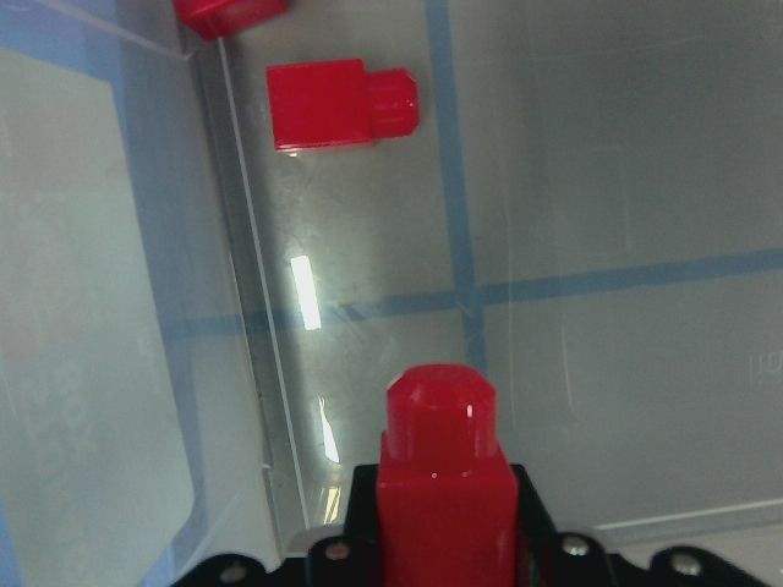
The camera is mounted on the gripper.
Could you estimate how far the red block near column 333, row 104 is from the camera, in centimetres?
21.6 centimetres
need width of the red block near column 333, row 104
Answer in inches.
1.2 inches
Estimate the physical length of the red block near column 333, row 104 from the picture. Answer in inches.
2.3 inches
